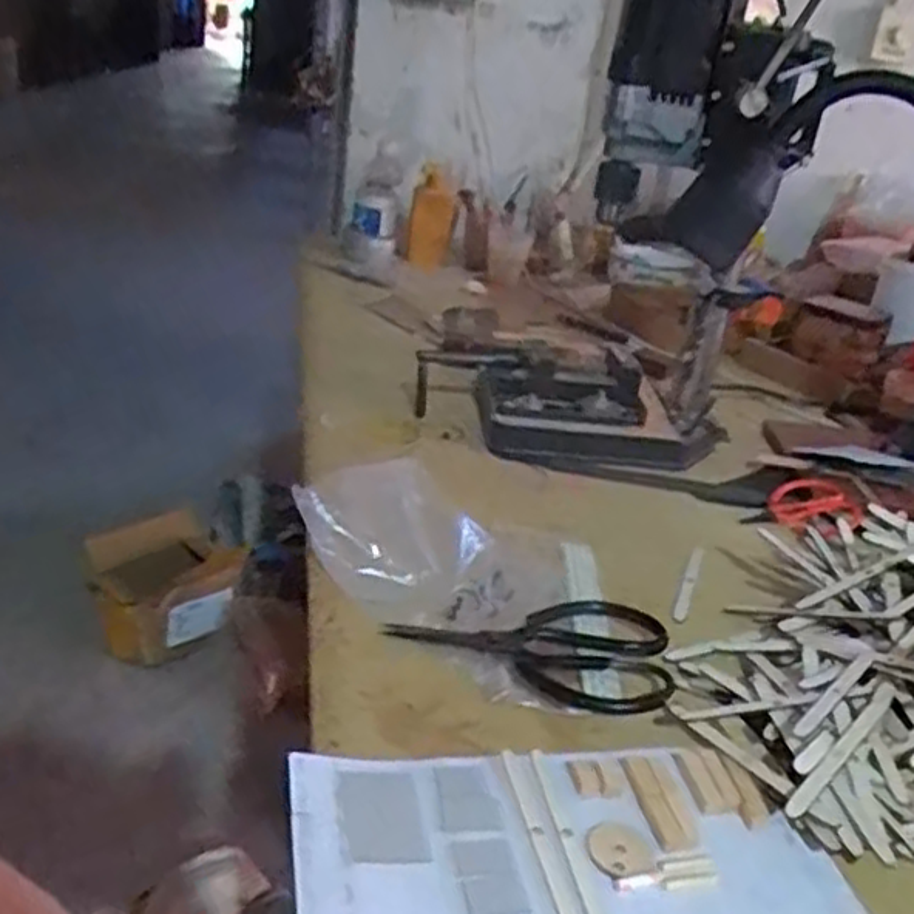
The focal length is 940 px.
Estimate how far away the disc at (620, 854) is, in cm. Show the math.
Edge pixels: (586, 851), (653, 851)
True size across the view ≈ 3.4 cm
Size in the image = 653 - 586 = 67 px
Depth = focal length · true size / size in the image = 940 · 3.4 / 67 = 47.7 cm
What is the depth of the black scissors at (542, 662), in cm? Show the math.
Edge pixels: (384, 634), (668, 634)
True size across the view ≈ 19.0 cm
Size in the image = 668 - 384 = 284 px
Depth = focal length · true size / size in the image = 940 · 19.0 / 284 = 62.9 cm
